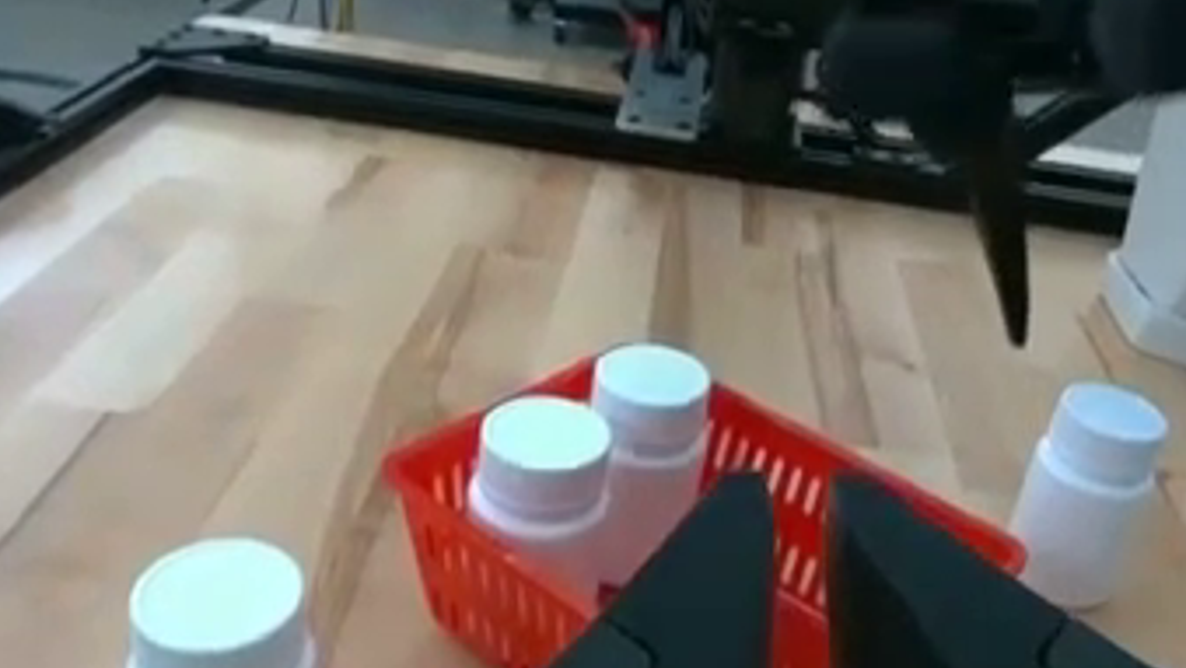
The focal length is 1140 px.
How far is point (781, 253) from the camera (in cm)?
61.8
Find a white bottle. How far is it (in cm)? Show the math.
Pixel: (1089, 477)
Edge pixels: (1025, 472), (1140, 516)
Apparent span = sqrt((1140 - 1025)**2 + (516 - 472)**2) = 123 px
True span ~ 3.9 cm
Depth = focal length * true span / apparent span = 1140 * 3.9 / 123 = 36.1 cm
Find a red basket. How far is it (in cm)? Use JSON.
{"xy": [505, 610], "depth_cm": 31.4}
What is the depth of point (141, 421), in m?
0.406
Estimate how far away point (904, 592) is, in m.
0.079
